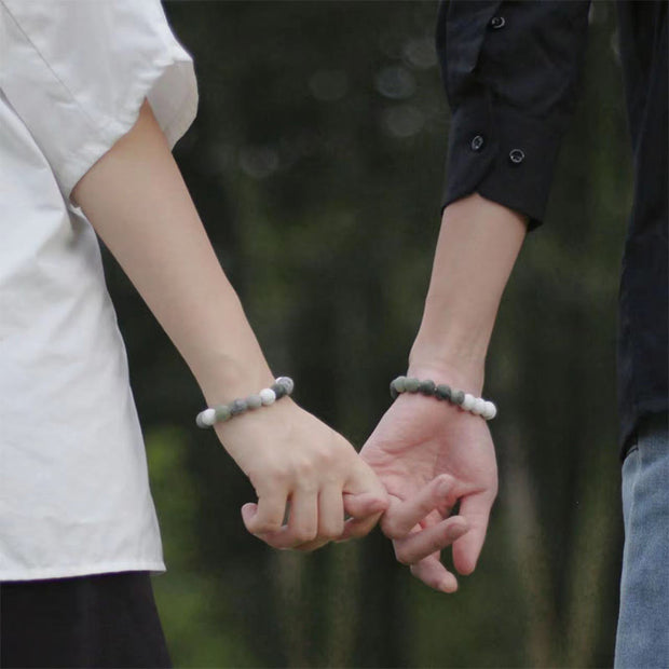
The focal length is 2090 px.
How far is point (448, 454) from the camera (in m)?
1.51
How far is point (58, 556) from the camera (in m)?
1.14
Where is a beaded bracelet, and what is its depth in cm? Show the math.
Location: (445, 395)
Endpoints: (392, 381), (496, 410)
Apparent size = sqrt((496 - 392)^2 + (410 - 381)^2) = 108 px
Actual size: about 7.8 cm
Distance from the camera = focal length * actual size / apparent size = 2090 * 7.8 / 108 = 150.9 cm
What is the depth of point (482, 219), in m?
1.51
